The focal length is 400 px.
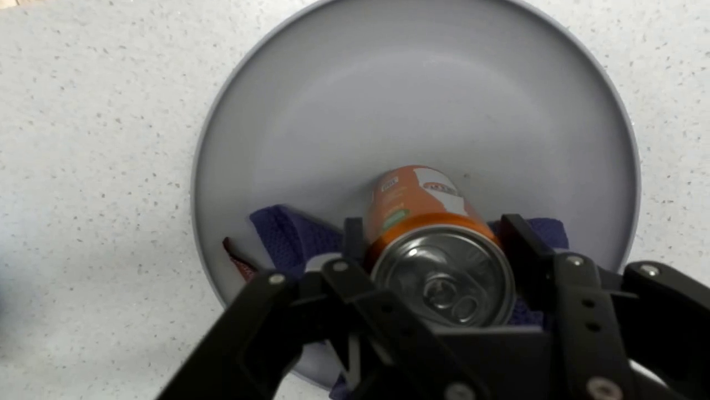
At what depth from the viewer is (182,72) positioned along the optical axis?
240 mm

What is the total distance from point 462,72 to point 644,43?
0.102 meters

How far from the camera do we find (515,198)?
0.820ft

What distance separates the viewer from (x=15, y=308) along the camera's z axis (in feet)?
0.948

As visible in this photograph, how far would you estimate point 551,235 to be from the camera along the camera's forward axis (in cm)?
24.3

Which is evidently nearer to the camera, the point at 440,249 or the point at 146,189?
the point at 440,249

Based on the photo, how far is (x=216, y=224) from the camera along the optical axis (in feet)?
0.838

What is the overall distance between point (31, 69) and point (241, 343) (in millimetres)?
252

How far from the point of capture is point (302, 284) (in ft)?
0.395

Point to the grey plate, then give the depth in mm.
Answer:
[421,111], 238 mm

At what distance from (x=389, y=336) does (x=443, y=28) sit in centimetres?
18.8

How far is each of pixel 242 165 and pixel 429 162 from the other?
0.374 feet

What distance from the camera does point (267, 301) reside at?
0.345 feet

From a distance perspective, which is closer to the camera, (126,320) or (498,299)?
(498,299)

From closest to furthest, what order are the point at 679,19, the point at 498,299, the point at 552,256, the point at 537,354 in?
the point at 537,354
the point at 552,256
the point at 498,299
the point at 679,19

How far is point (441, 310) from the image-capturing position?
0.495 ft

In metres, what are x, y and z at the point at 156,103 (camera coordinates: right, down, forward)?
(-0.123, -0.056, 0.245)

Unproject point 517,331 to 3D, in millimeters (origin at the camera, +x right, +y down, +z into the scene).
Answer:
(37, 31, 94)
